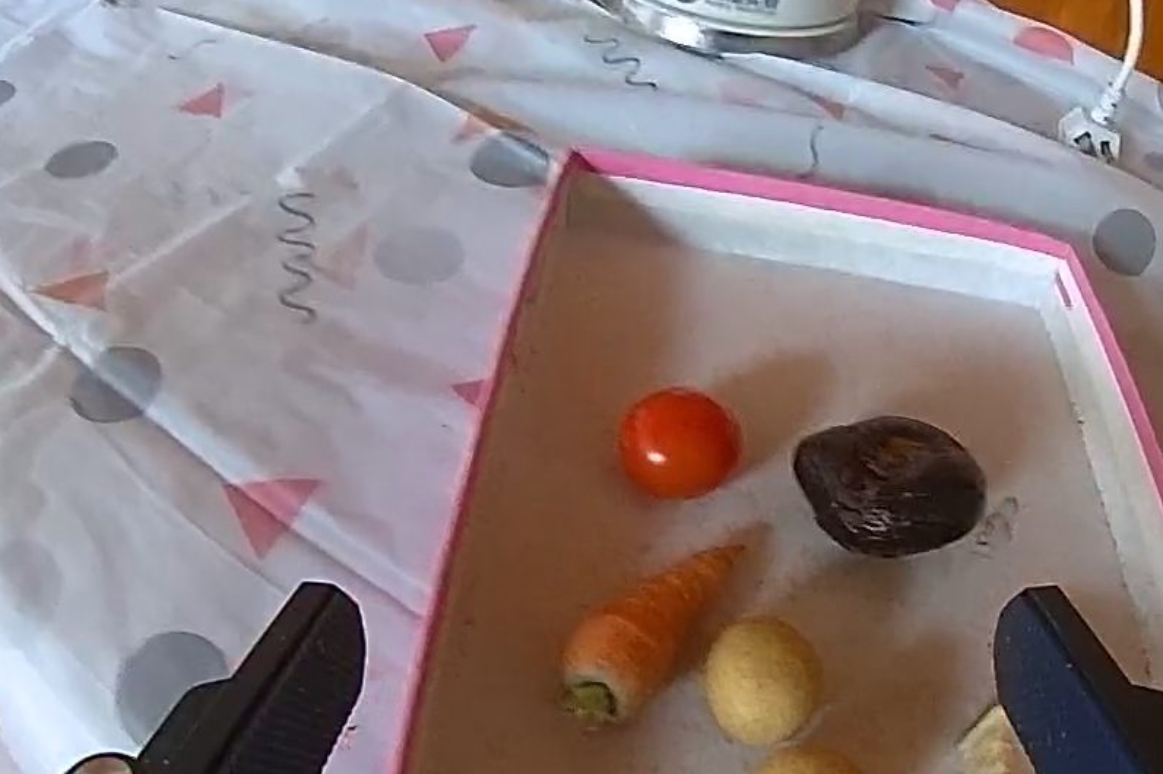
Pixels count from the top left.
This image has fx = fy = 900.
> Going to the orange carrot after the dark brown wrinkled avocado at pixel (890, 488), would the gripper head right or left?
left
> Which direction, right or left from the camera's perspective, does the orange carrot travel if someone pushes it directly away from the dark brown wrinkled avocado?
left
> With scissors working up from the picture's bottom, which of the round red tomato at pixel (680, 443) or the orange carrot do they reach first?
the orange carrot
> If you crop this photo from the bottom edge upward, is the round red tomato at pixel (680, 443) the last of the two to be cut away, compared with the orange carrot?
yes
